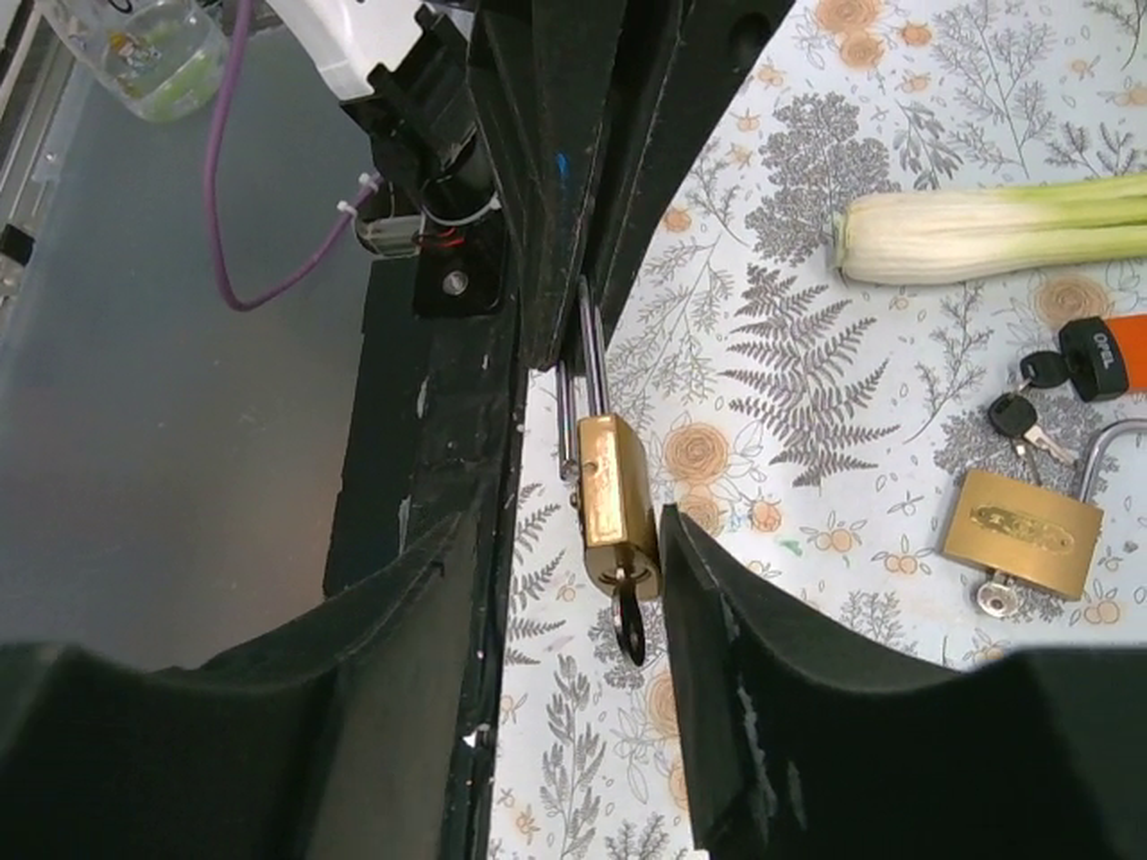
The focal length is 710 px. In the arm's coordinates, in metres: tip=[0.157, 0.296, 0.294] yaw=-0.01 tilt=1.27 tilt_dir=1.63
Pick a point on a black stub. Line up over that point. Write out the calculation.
Black stub: pixel (1097, 371)
Where the gripper would land: (682, 651)
Offset right in the image ≈ 0.233 m
Offset up in the image ≈ 0.136 m
Image right, in the arm's axes = (cos(yaw), sin(yaw)) = (cos(-0.01), sin(-0.01)) = (1.000, -0.010)
Image up, in the arm's axes = (-sin(yaw), cos(yaw)) = (0.010, 1.000)
Move = offset right · image right + offset up · image up = 0.233 · (1.000, -0.010) + 0.136 · (0.010, 1.000) = (0.234, 0.134) m
Target = tip + move = (0.157, 0.296) + (0.234, 0.134) = (0.391, 0.430) m
Distance to move = √(0.234² + 0.134²) = 0.270 m
Lined up before the move (within 0.02 m)? 0.270 ≥ 0.02, so no
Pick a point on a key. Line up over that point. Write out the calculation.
Key: pixel (1013, 420)
Where the gripper would land: (682, 651)
Offset right in the image ≈ 0.190 m
Offset up in the image ≈ 0.117 m
Image right, in the arm's axes = (cos(yaw), sin(yaw)) = (cos(-0.01), sin(-0.01)) = (1.000, -0.010)
Image up, in the arm's axes = (-sin(yaw), cos(yaw)) = (0.010, 1.000)
Move = offset right · image right + offset up · image up = 0.190 · (1.000, -0.010) + 0.117 · (0.010, 1.000) = (0.191, 0.115) m
Target = tip + move = (0.157, 0.296) + (0.191, 0.115) = (0.348, 0.411) m
Distance to move = √(0.191² + 0.115²) = 0.223 m
Lined up before the move (within 0.02 m)? 0.223 ≥ 0.02, so no
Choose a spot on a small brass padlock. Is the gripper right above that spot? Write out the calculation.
Small brass padlock: pixel (1029, 533)
Where the gripper would land: (682, 651)
Offset right in the image ≈ 0.183 m
Offset up in the image ≈ 0.053 m
Image right, in the arm's axes = (cos(yaw), sin(yaw)) = (cos(-0.01), sin(-0.01)) = (1.000, -0.010)
Image up, in the arm's axes = (-sin(yaw), cos(yaw)) = (0.010, 1.000)
Move = offset right · image right + offset up · image up = 0.183 · (1.000, -0.010) + 0.053 · (0.010, 1.000) = (0.184, 0.051) m
Target = tip + move = (0.157, 0.296) + (0.184, 0.051) = (0.341, 0.347) m
Distance to move = √(0.184² + 0.051²) = 0.191 m
Lined up (within 0.02 m)? 0.191 ≥ 0.02, so no
